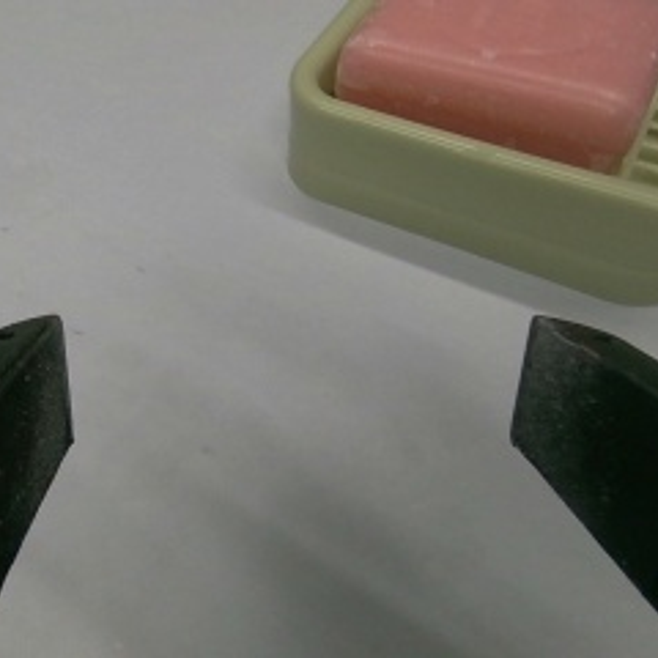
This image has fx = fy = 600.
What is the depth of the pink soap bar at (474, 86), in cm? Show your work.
Physical size ≈ 7.7 cm
Edges: (335, 86), (656, 86)
Size in the image = 656 − 335 = 321 px
Distance = focal length × physical size / size in the image = 600 × 7.7 / 321 = 14.4 cm
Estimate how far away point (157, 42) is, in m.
0.248
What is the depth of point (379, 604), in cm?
12.6
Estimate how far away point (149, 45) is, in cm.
24.8
